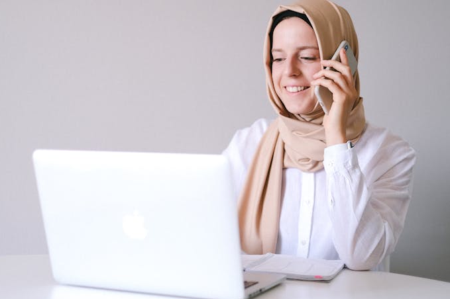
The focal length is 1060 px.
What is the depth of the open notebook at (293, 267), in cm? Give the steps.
Endpoints: (242, 262), (339, 272)
Physical size ≈ 14.5 cm
Size in the image = √((339 − 242)² + (272 − 262)²) = 98 px
Depth = focal length × physical size ÷ size in the image = 1060 × 14.5 ÷ 98 = 156.8 cm
